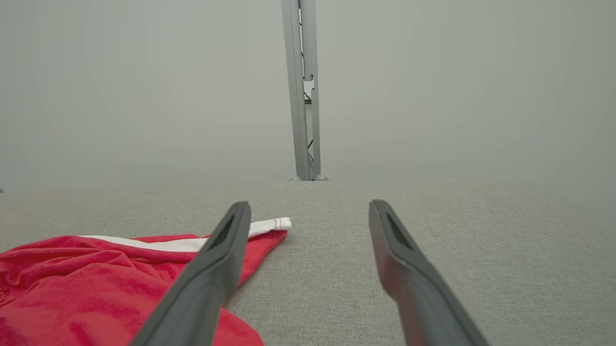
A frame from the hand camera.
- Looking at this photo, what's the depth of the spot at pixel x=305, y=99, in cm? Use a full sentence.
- The estimated depth of the spot at pixel x=305, y=99 from the camera is 74.4cm.
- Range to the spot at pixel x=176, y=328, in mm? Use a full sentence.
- The spot at pixel x=176, y=328 appears at a camera distance of 59mm.
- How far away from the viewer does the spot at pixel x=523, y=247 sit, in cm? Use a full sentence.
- The spot at pixel x=523, y=247 appears at a camera distance of 30.9cm.
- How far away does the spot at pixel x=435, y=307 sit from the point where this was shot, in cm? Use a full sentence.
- Looking through the camera, the spot at pixel x=435, y=307 is about 6.5cm away.
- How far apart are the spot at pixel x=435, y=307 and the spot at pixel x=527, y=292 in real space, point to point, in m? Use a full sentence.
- Going straight from the spot at pixel x=435, y=307 to the spot at pixel x=527, y=292 covers 0.260m.
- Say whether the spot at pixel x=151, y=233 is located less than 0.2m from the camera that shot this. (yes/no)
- no
